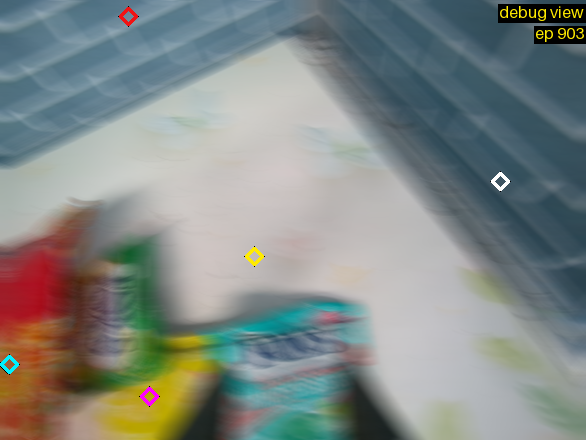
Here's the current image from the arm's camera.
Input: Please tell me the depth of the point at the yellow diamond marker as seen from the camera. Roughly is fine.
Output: 28 cm
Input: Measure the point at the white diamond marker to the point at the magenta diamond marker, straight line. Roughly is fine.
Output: 40 cm
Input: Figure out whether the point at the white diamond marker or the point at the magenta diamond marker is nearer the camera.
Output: the point at the magenta diamond marker
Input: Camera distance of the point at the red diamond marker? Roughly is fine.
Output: 33 cm
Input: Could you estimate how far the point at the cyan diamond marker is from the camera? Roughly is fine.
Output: 17 cm
